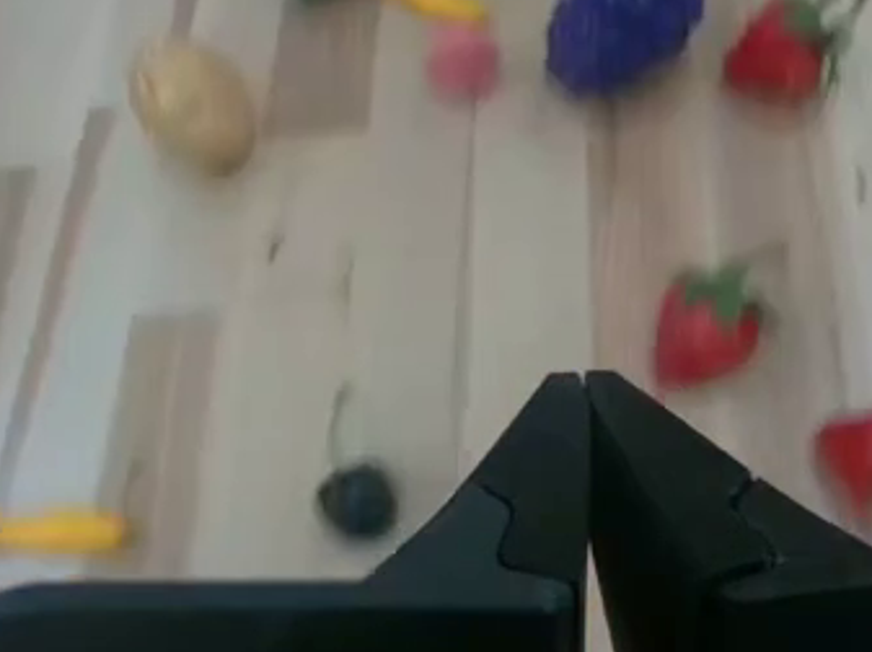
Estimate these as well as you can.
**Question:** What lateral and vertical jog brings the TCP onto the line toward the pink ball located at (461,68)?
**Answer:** 2.6 centimeters to the left, then 1.1 centimeters up

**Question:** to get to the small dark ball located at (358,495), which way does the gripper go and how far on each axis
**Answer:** 5.5 centimeters to the left, then 10.3 centimeters down, then 12.2 centimeters forward

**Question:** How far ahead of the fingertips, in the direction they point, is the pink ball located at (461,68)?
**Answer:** 23.3 centimeters

